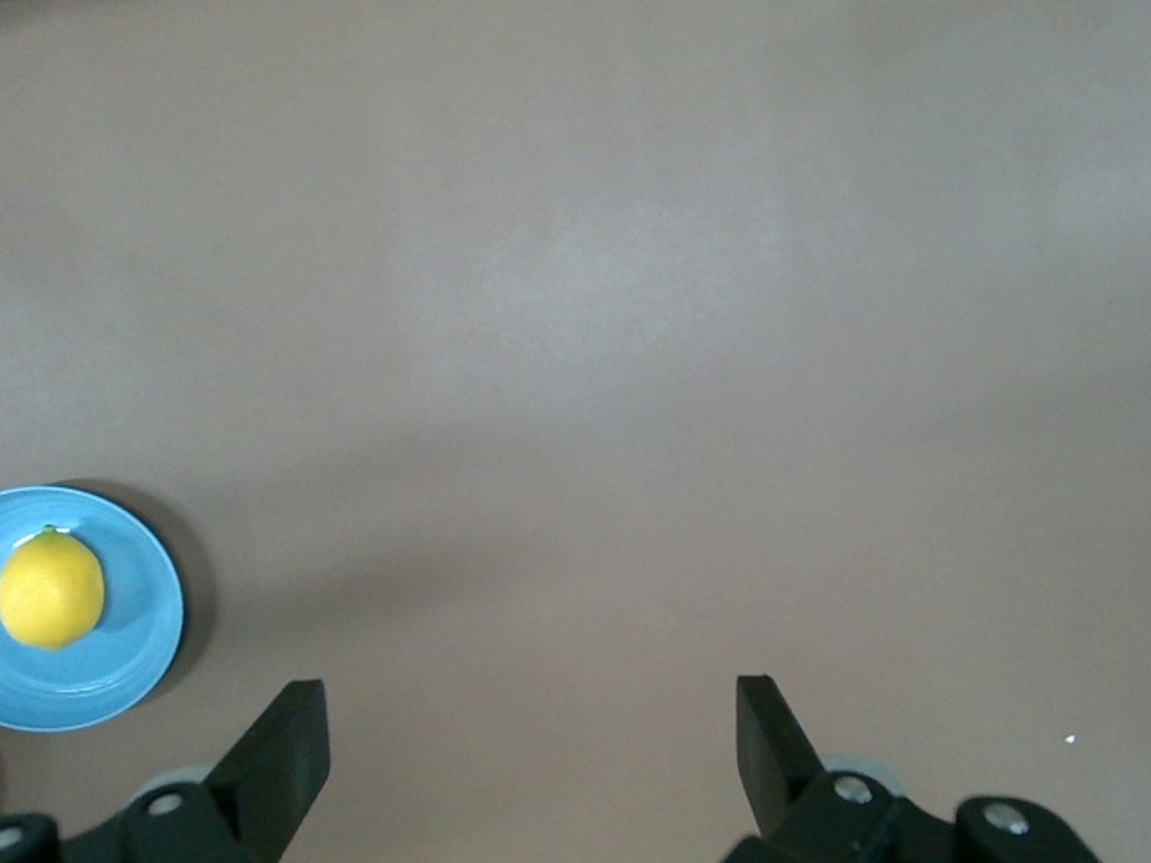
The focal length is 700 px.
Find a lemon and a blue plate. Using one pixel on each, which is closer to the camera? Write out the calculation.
Lemon: at (49, 579), depth: about 51.3 cm
Blue plate: at (74, 687), depth: about 56.8 cm
Compare the depths: 51.3 < 56.8
Answer: lemon
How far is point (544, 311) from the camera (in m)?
0.584
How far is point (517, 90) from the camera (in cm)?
56.1
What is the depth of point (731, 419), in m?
0.613
